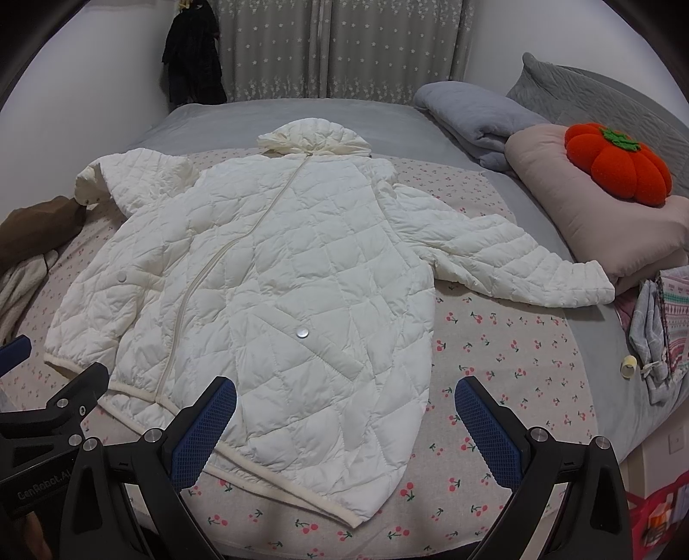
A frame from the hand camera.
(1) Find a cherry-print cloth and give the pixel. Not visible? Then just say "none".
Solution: (495, 366)
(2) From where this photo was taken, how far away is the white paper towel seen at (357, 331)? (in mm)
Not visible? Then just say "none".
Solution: none
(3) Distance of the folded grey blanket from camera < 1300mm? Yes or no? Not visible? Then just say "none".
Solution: Yes.
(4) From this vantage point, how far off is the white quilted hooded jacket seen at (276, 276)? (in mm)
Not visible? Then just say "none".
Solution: Around 281mm.
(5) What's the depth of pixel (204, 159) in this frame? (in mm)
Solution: Around 541mm.
